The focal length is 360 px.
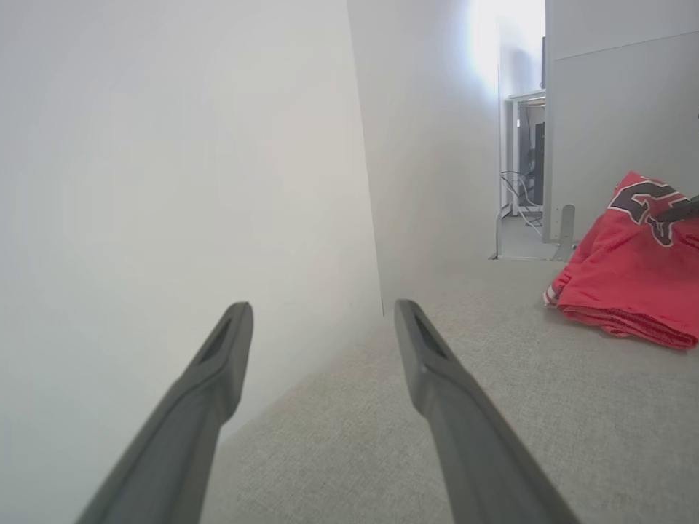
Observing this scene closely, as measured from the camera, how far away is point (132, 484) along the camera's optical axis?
5.4 centimetres

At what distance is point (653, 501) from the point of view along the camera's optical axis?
193mm

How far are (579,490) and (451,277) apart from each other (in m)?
0.36

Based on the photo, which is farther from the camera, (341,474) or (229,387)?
(341,474)

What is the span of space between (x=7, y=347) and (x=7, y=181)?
13.5cm

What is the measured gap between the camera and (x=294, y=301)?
51.8cm

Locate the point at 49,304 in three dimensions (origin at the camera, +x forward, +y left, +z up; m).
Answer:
(0.287, 0.260, -0.037)

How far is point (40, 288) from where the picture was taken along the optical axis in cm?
27.9

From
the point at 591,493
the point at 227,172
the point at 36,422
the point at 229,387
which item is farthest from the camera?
the point at 227,172

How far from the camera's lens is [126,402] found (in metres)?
0.34

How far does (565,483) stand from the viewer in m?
0.21

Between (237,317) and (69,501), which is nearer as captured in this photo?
(237,317)

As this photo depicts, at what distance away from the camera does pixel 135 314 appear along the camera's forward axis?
0.34 m

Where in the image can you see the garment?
(636, 284)

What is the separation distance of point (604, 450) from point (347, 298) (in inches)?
16.94

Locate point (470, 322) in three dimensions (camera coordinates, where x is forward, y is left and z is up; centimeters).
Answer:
(40.9, -13.6, -6.7)

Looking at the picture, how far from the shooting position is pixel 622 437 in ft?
0.77

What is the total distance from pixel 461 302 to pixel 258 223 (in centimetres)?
28.1

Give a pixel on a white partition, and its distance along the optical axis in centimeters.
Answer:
(104, 183), 30.9 centimeters
